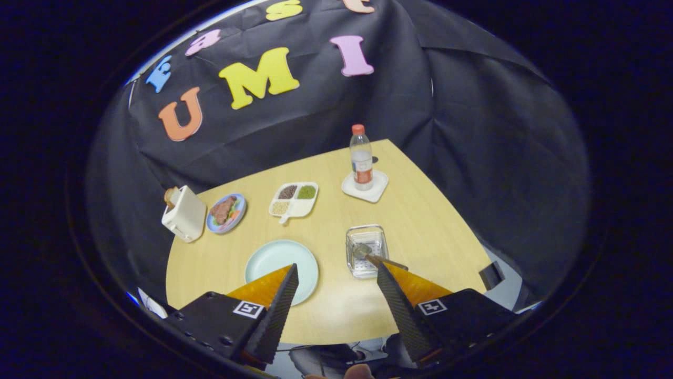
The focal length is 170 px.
measured distance the white coaster located at x=365, y=187 to the pale green plate located at x=278, y=259 (millimeters) ... 350
point x=291, y=185 depth value (millimeters) ... 606
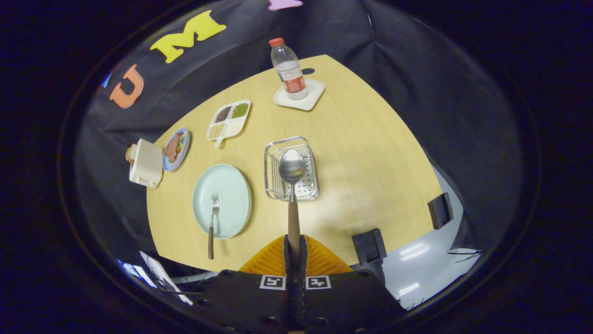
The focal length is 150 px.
measured distance point x=257, y=249 to the pale green plate located at x=232, y=185 (millimeters) ... 182
the pale green plate located at x=232, y=185 depth value (millimeters) ... 337
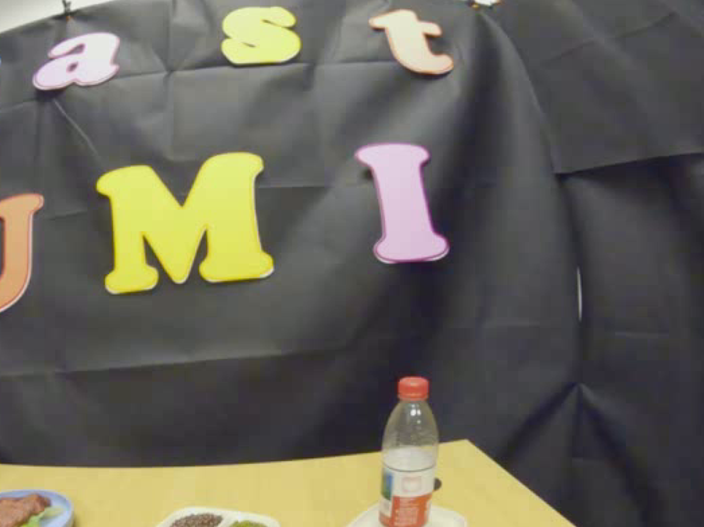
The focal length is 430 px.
measured distance point x=350, y=246 to point x=404, y=215 (millimeters) ... 149
point x=404, y=215 depth value (millimeters) ... 950
